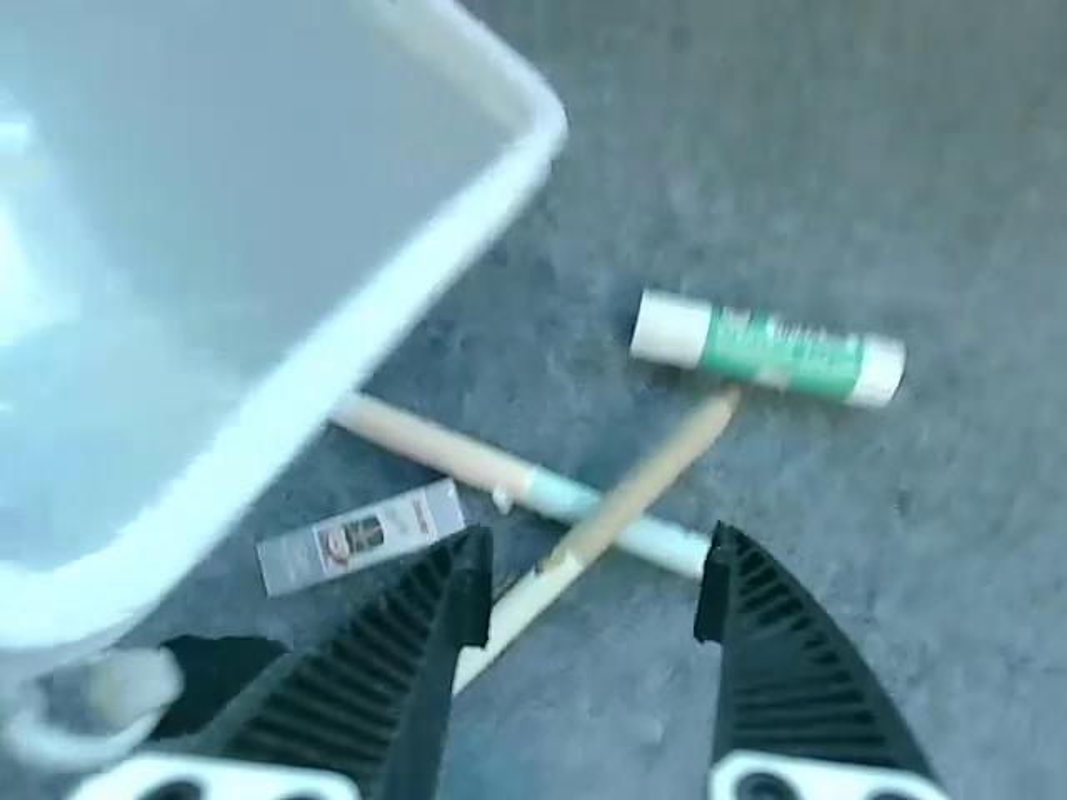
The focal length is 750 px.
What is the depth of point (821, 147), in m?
0.262
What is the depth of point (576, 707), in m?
0.224
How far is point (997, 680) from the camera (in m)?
0.229
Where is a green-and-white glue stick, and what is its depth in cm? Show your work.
Position in the image: (679, 332)
Endpoints: (636, 323), (901, 377)
Span in the image = sqrt((901 - 636)**2 + (377 - 323)**2) = 270 px
True span ~ 8.2 cm
Depth = focal length * true span / span in the image = 750 * 8.2 / 270 = 22.8 cm
